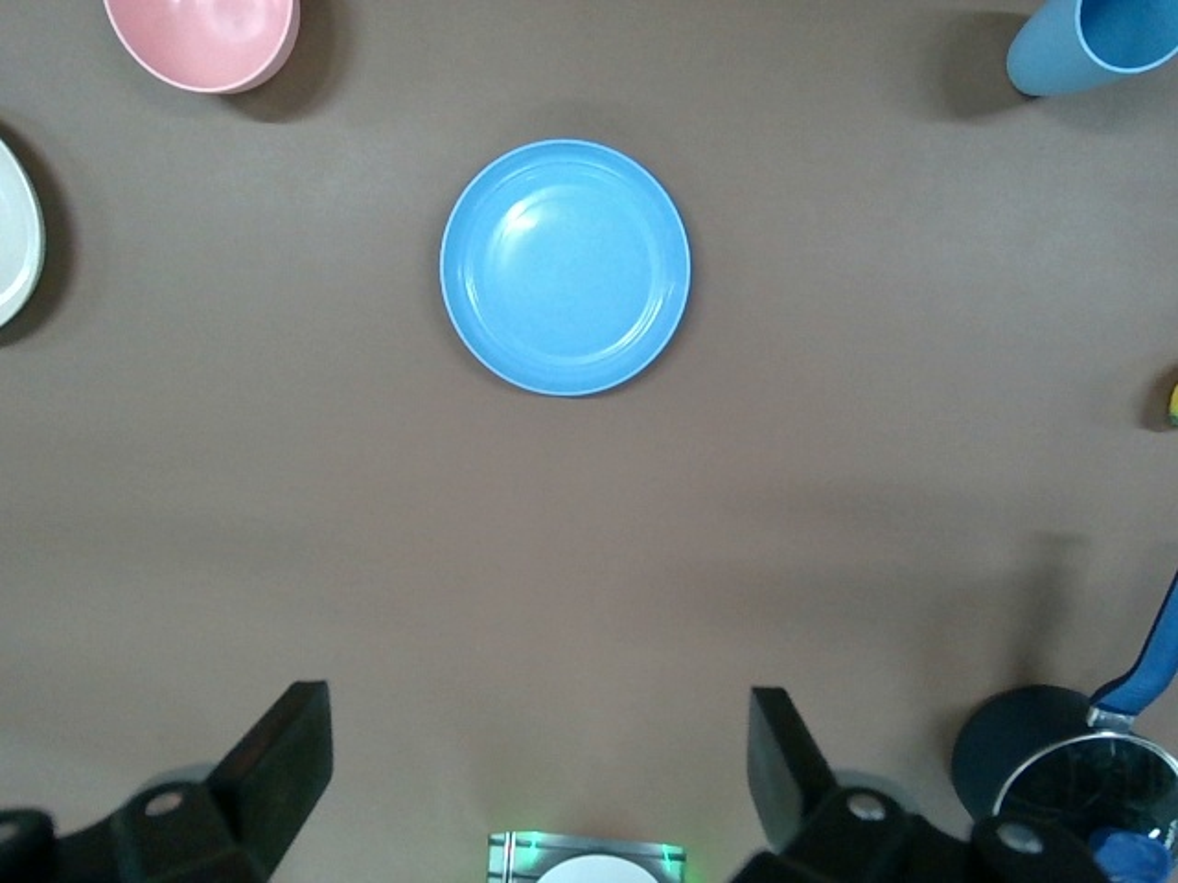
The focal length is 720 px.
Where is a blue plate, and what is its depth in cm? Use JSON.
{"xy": [565, 269], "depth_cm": 57.8}
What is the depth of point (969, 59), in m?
0.55
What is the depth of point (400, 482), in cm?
62.6
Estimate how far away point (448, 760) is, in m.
0.68
